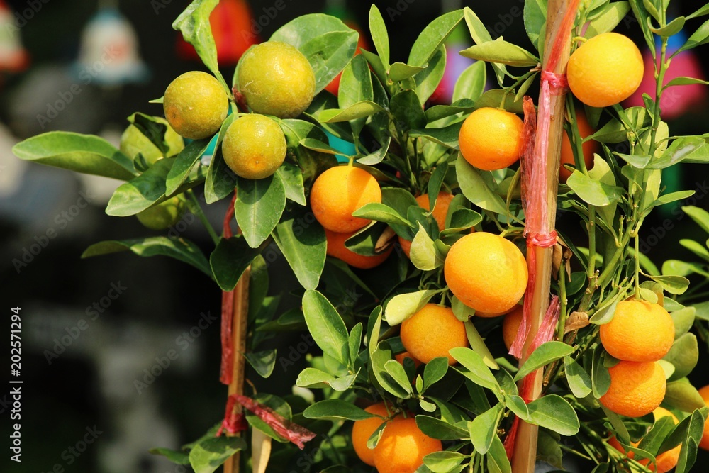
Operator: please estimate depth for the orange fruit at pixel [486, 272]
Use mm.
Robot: 442 millimetres
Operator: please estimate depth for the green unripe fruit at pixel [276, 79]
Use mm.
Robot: 477 millimetres
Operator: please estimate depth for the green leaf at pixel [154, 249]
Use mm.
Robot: 555 millimetres
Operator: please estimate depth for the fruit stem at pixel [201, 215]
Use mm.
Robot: 560 millimetres
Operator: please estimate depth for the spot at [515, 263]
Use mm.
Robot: 451 millimetres
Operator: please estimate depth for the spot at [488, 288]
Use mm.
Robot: 445 millimetres
